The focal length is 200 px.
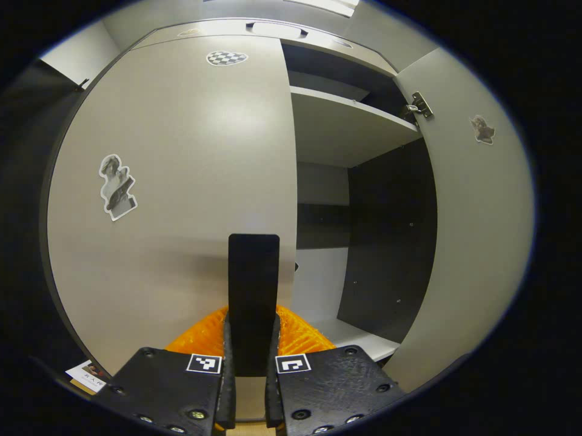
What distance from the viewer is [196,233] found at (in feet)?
0.408

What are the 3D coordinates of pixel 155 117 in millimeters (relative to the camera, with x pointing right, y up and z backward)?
(-109, 101, -114)

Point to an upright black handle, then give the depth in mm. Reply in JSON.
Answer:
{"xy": [253, 290], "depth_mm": 101}

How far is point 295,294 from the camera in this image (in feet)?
1.543

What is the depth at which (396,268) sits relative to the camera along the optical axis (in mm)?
324

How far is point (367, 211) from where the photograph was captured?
42.9cm

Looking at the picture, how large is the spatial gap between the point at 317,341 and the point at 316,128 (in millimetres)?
298

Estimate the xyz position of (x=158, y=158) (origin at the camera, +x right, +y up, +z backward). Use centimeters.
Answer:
(-9.8, 5.3, -11.6)

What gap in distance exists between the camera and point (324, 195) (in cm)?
48.5

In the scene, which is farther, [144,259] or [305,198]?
[305,198]

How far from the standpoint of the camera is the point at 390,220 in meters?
0.352

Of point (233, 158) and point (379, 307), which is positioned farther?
point (379, 307)

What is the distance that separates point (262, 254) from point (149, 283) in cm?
9.7

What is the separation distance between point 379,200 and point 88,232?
0.463m

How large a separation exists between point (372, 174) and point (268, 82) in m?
0.326

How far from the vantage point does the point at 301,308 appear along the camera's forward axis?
476 mm

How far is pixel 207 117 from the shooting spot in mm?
128

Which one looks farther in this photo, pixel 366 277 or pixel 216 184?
pixel 366 277
